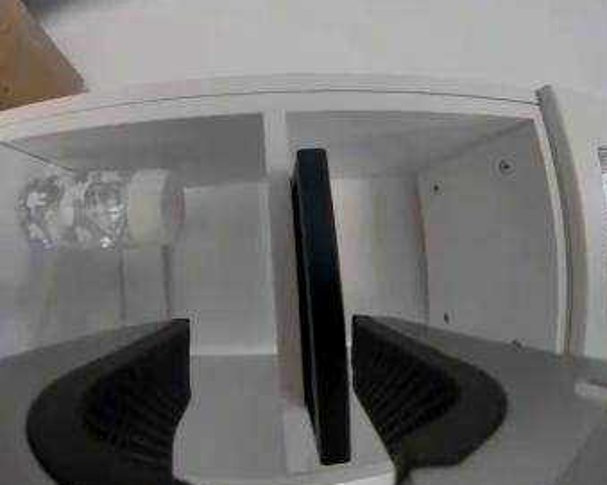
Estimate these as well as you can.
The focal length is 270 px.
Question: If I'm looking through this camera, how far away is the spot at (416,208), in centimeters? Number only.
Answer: 41.5

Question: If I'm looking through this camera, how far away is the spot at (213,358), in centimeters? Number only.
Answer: 36.8

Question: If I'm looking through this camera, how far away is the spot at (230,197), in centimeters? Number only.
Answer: 38.1

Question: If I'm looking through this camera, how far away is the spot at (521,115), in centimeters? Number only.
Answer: 18.2

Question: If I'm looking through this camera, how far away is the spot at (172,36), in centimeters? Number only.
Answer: 36.4

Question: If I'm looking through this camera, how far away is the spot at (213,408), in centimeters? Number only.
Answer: 26.1

